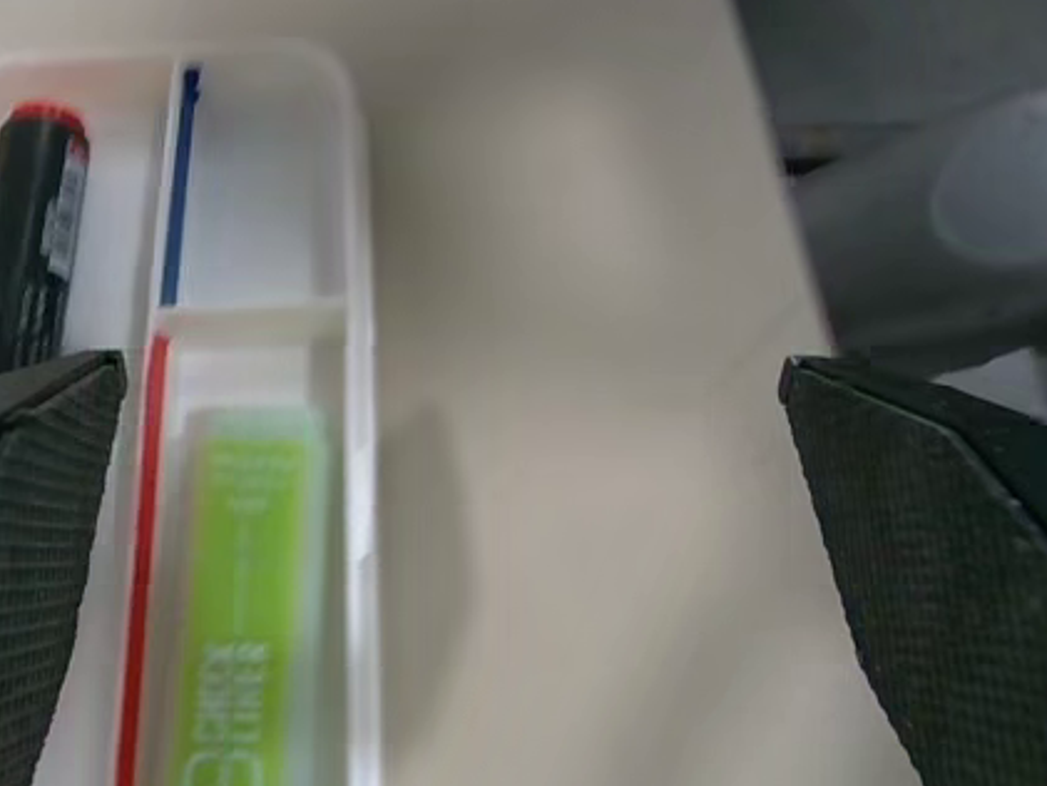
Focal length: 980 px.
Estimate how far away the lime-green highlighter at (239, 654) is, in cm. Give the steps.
Real size ≈ 2.4 cm
Edges: (175, 654), (322, 656)
Apparent size = √((322 - 175)² + (656 - 654)²) = 147 px
Depth = focal length · real size / apparent size = 980 · 2.4 / 147 = 16.0 cm
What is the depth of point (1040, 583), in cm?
6.3
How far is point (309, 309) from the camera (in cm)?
19.3
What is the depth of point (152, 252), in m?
0.202
